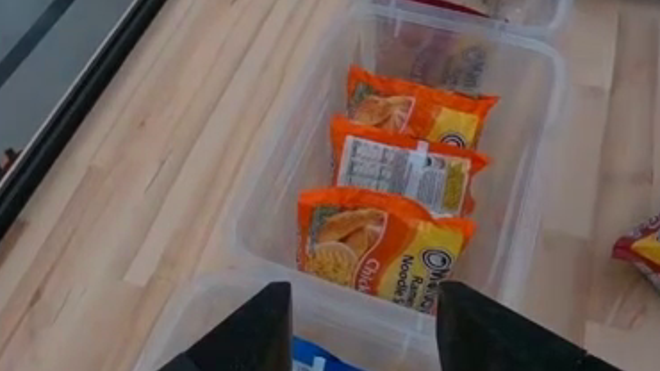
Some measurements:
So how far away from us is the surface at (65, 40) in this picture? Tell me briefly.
Depth: 1.996 m.
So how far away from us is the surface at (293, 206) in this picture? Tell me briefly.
Depth: 0.433 m.
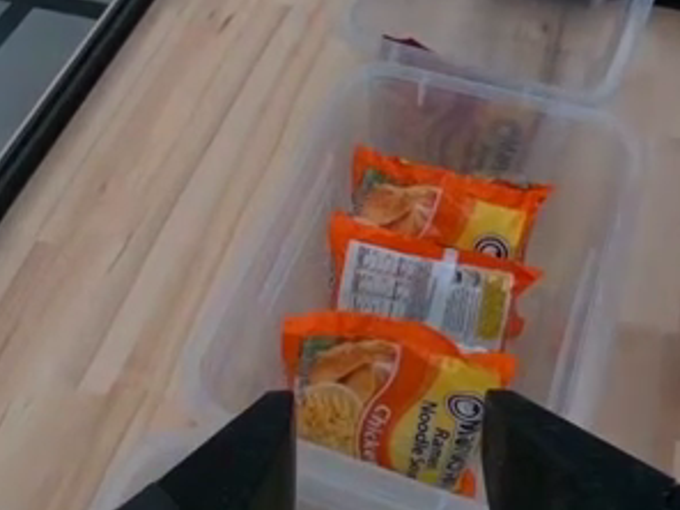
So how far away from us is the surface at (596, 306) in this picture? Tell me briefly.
Depth: 0.372 m.
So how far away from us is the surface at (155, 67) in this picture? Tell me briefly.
Depth: 0.698 m.
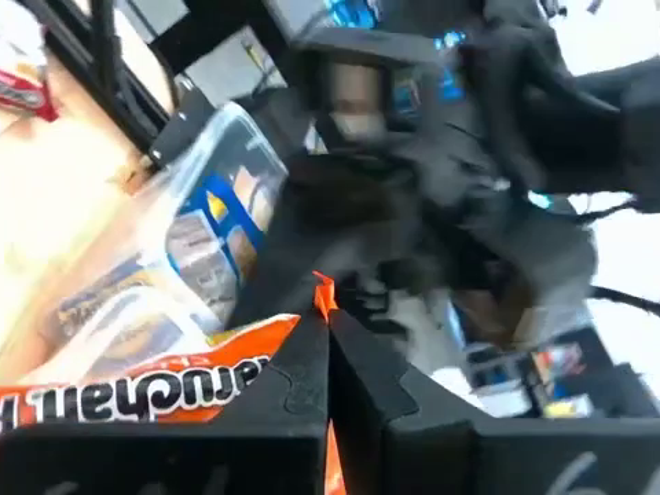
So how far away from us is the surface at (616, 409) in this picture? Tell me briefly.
Depth: 2.660 m.
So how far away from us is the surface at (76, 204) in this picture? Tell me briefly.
Depth: 0.387 m.
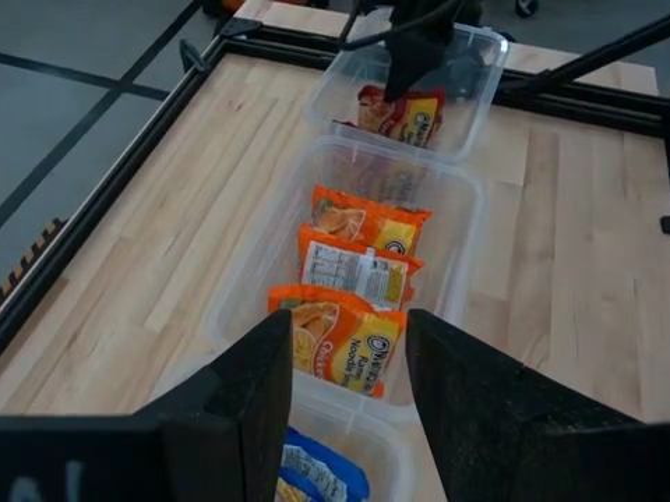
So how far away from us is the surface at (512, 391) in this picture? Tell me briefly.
Depth: 0.067 m.
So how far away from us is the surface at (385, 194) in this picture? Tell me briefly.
Depth: 0.492 m.
